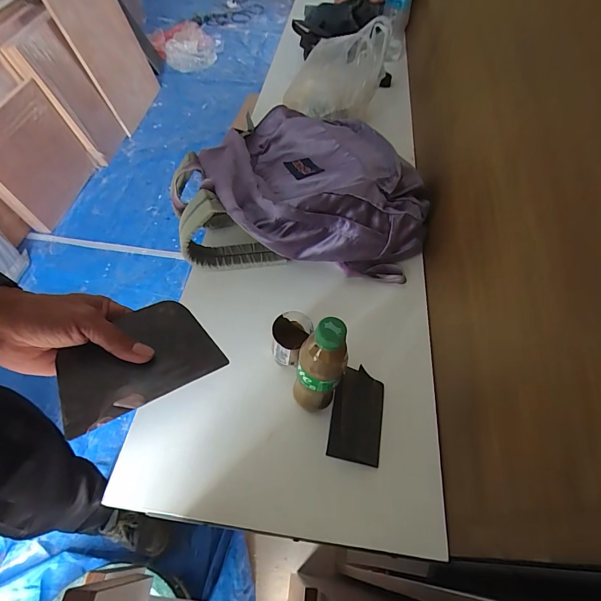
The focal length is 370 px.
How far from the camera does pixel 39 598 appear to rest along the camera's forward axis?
0.964 meters

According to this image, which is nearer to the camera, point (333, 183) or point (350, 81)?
point (333, 183)

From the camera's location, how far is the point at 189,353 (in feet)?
1.207

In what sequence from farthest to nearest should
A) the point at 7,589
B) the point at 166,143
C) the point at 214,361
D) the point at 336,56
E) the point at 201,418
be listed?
the point at 166,143
the point at 7,589
the point at 336,56
the point at 201,418
the point at 214,361

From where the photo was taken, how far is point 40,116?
5.294 feet

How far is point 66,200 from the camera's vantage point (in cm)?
169.2

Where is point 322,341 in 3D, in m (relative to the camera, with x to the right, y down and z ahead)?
(0.022, 0.041, 0.365)

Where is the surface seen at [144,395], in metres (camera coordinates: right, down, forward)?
(-0.140, 0.086, 0.329)

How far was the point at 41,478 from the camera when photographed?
0.569 m

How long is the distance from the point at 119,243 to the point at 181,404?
1.323 m

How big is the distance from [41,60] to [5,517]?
1.860 m

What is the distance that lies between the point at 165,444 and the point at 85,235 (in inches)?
58.12

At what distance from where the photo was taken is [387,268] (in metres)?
0.653

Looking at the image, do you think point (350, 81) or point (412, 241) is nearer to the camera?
point (412, 241)

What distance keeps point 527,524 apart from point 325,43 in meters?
0.855

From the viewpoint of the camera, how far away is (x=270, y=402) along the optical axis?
53.7cm

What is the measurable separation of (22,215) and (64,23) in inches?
36.12

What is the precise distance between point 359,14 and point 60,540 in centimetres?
175.0

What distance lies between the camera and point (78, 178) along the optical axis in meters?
1.746

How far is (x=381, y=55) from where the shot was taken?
0.889 metres

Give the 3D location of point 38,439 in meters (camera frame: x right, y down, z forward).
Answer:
(-0.403, 0.214, 0.559)

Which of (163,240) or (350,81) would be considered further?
(163,240)

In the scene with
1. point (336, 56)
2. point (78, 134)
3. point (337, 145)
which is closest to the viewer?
point (337, 145)
